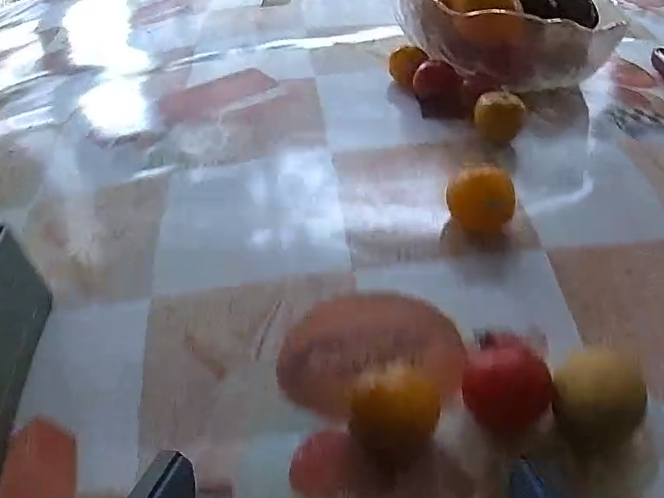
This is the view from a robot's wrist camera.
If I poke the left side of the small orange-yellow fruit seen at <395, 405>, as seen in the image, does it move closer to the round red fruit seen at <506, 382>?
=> Yes
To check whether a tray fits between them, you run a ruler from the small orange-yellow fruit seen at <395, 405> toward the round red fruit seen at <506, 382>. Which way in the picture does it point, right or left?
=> Right
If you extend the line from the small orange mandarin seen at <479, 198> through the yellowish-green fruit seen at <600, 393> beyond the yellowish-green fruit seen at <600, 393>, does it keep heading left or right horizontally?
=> Right
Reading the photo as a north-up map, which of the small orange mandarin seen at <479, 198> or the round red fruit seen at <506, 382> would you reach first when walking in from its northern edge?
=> The small orange mandarin
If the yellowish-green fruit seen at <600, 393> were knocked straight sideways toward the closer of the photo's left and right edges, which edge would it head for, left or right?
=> Right
